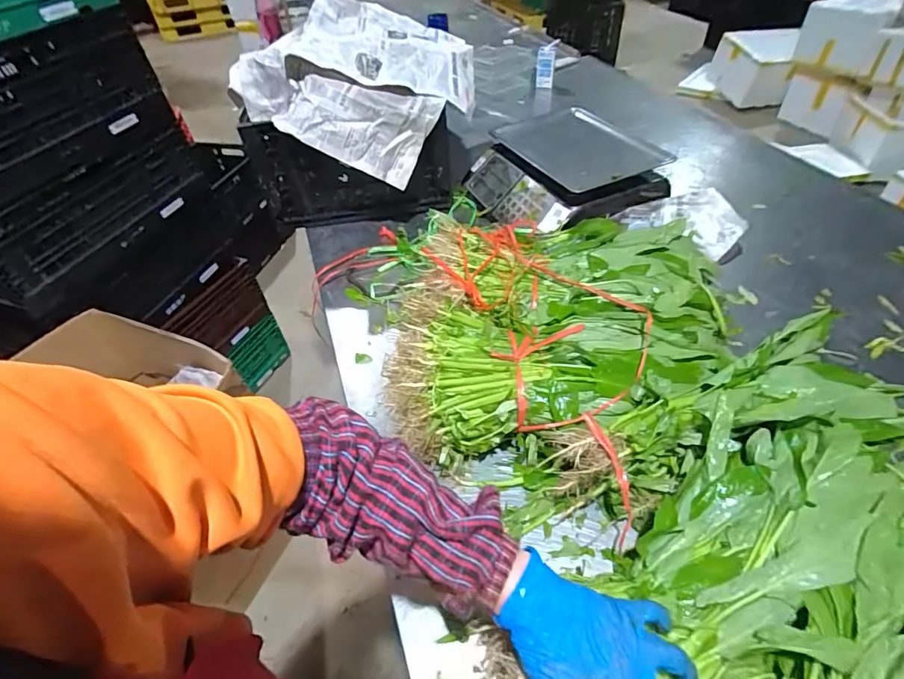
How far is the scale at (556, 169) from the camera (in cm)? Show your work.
Endpoints: (477, 205), (672, 154)
Actual size ~ 44.1 cm
Apparent size = sqrt((672 - 477)**2 + (205 - 154)**2) = 202 px
Focal length ~ 460 px
Distance = focal length * actual size / apparent size = 460 * 44.1 / 202 = 100.4 cm
